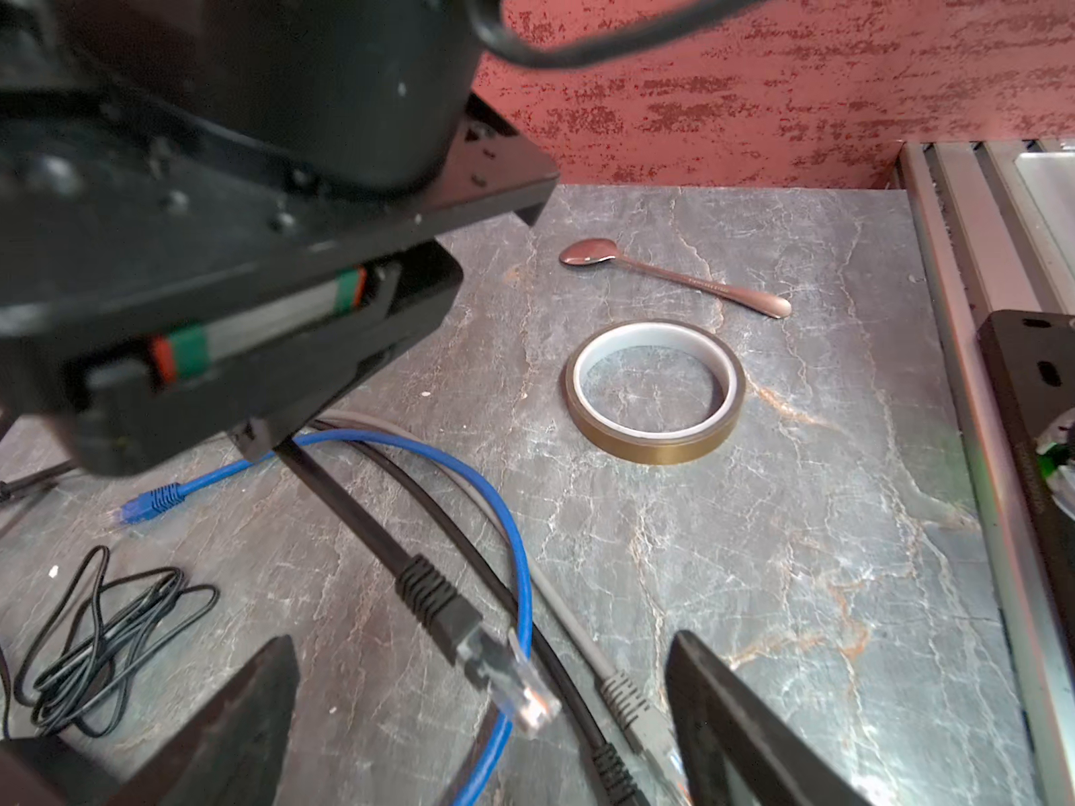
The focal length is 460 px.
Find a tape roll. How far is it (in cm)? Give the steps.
Location: (639, 446)
Edge pixels: (564, 392), (744, 392)
Size in the image = 744 - 564 = 180 px
Physical size: about 9.1 cm
Depth = focal length * physical size / size in the image = 460 * 9.1 / 180 = 23.3 cm
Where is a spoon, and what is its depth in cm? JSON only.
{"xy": [594, 250], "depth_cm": 34.6}
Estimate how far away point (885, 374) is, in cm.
24.0
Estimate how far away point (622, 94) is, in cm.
43.5
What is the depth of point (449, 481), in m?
0.25
